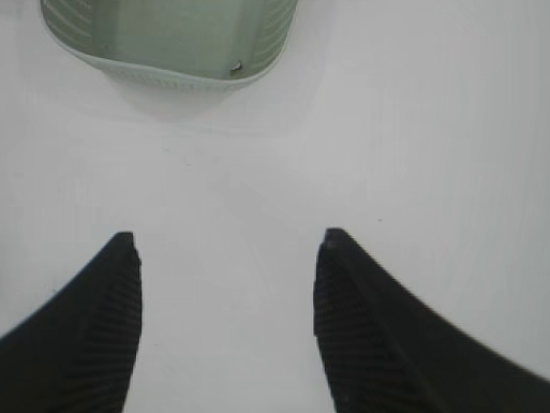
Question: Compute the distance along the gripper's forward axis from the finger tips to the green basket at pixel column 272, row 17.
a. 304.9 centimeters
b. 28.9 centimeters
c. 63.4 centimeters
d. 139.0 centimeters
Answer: b.

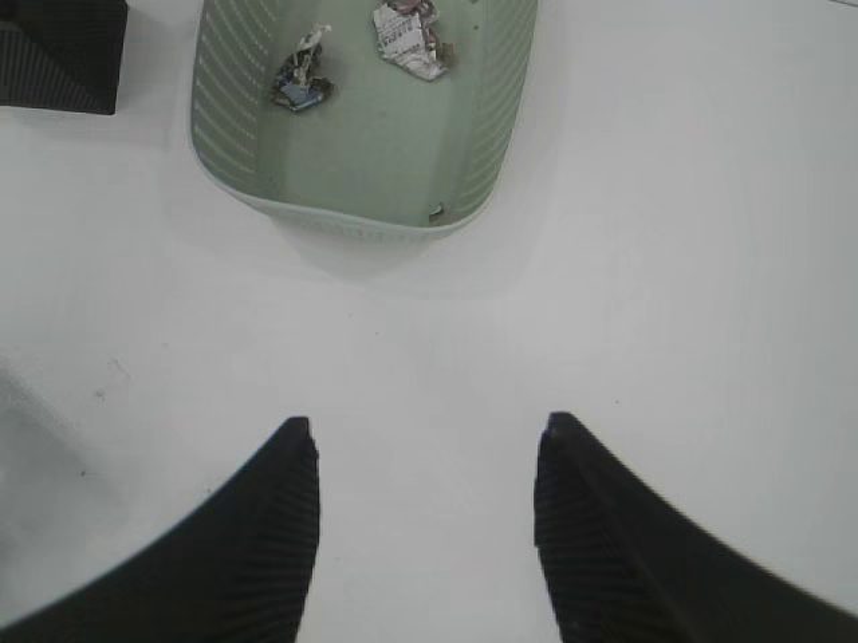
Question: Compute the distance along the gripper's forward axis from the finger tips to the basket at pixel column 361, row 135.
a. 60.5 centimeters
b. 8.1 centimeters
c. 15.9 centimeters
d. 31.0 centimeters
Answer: d.

